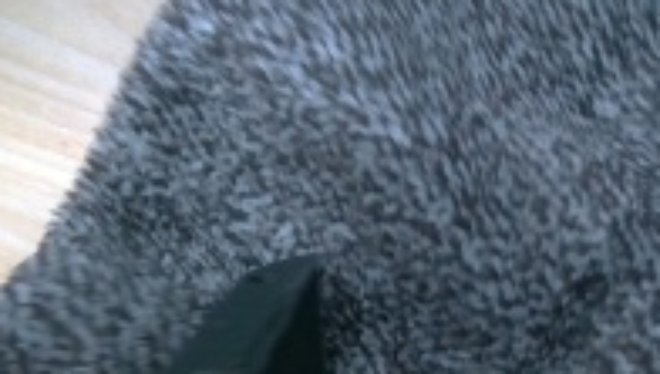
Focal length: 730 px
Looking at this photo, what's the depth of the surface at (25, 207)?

About 14.2 cm.

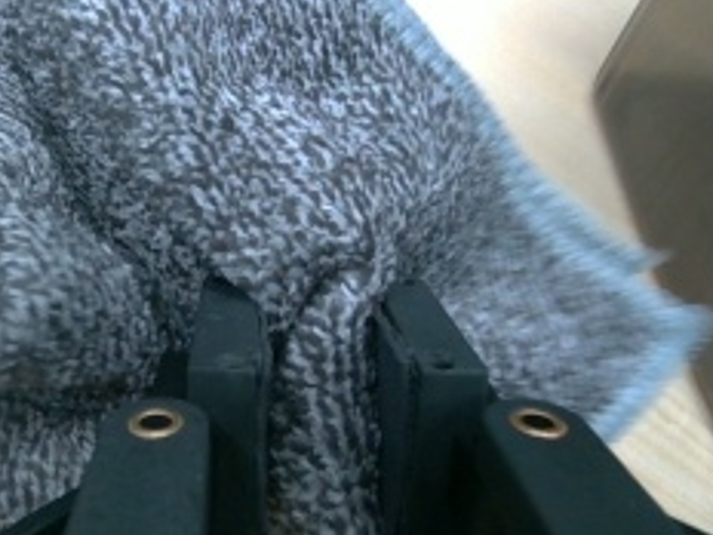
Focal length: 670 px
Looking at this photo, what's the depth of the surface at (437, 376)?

About 7.7 cm.

